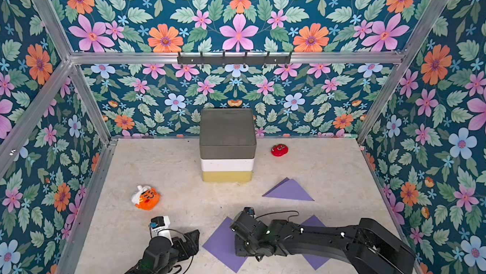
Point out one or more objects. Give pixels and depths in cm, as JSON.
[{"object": "orange tiger plush toy", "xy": [145, 198], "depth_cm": 96.4}, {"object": "grey white yellow stacked box", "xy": [228, 136], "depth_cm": 118.9}, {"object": "small red toy", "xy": [279, 150], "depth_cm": 113.9}]
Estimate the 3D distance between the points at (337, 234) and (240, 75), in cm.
70.9
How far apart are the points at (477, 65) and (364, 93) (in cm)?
39.1
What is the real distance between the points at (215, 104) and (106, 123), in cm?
50.7
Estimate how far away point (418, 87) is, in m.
0.914
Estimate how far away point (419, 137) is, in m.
0.911
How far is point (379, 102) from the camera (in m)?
1.089
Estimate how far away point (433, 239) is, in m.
0.860
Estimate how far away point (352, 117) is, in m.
1.183
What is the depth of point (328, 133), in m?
1.262
